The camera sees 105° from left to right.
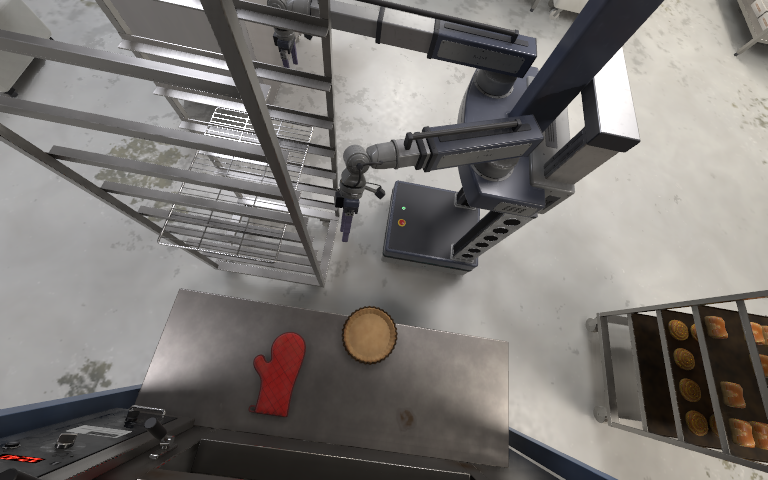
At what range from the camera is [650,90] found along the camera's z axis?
285.9 centimetres

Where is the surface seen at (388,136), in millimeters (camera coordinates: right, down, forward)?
(35, -800, 2311)

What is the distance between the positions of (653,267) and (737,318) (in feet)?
2.936

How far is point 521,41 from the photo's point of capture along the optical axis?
931mm

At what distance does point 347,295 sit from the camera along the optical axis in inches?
73.47

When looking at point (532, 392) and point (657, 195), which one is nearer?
point (532, 392)

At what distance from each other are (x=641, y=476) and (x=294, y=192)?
8.080 feet

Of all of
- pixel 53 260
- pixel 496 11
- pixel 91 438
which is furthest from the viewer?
pixel 496 11

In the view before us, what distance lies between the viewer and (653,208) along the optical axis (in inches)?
93.90

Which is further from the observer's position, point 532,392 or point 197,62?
point 532,392

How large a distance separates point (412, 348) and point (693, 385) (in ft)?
4.479

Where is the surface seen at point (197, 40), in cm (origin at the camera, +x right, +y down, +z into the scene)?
(-102.5, -109.6, 164.3)

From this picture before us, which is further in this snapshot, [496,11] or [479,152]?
[496,11]

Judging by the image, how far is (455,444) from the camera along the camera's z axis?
1.160 m

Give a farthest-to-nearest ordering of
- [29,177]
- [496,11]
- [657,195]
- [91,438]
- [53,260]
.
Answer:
[496,11] → [657,195] → [29,177] → [53,260] → [91,438]

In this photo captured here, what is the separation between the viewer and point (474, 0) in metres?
2.997

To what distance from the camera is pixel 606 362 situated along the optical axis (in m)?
1.768

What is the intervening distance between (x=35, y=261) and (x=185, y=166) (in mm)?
956

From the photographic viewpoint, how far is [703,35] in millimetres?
3269

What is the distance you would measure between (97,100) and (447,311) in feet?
9.296

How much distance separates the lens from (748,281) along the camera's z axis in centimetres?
226.0

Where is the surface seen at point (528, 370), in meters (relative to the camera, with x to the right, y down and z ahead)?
(0.891, 0.805, 1.845)

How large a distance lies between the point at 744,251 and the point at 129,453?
3.845m
